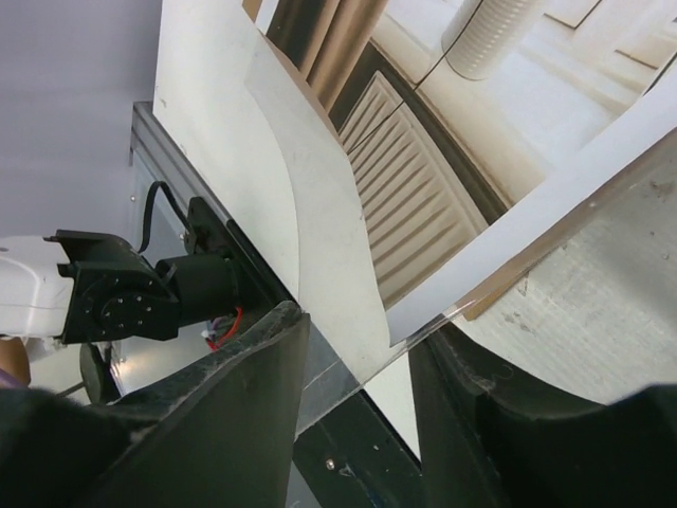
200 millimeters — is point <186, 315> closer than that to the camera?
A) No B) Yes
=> A) No
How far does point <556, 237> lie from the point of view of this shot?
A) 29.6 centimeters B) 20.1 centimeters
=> B) 20.1 centimeters
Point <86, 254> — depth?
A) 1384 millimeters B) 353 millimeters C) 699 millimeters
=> B) 353 millimeters
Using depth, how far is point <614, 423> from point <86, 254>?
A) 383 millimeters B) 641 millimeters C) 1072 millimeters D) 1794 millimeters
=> A) 383 millimeters
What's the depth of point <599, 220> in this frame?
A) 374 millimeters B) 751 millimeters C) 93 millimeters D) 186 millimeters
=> D) 186 millimeters
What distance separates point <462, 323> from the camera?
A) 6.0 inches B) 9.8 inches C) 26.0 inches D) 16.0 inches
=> B) 9.8 inches
